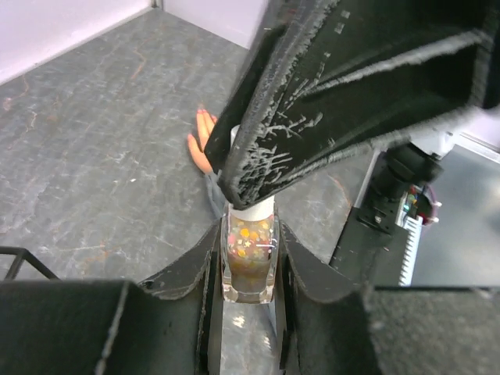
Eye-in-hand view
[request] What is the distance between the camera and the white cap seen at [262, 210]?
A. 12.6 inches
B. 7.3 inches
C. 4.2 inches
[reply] C
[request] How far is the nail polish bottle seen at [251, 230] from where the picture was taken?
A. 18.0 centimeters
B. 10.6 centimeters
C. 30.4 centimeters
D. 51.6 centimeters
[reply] B
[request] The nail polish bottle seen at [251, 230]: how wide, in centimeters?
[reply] 2.0 centimeters
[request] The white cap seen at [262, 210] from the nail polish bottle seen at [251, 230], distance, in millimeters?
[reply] 8 millimeters
